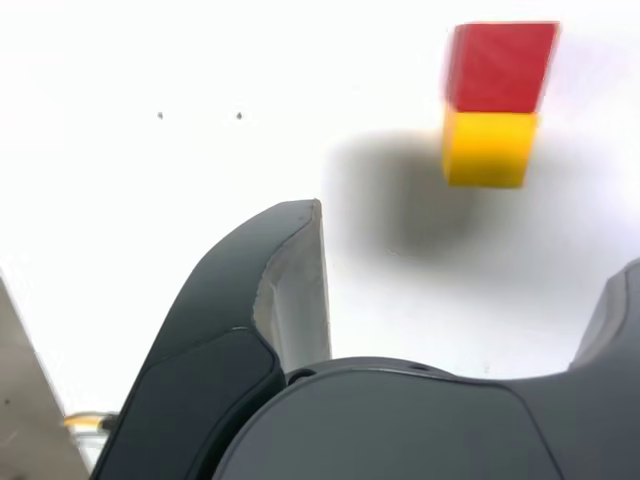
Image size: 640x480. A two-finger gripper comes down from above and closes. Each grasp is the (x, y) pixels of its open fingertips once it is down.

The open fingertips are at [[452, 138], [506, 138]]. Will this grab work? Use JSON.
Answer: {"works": false, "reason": "too_narrow"}

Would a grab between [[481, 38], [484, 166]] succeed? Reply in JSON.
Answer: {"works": false, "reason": "too_narrow"}

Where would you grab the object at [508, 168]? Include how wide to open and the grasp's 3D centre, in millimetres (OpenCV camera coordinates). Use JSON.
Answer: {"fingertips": [[428, 103], [541, 104]], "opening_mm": 62, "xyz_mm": [96, -78, 223]}

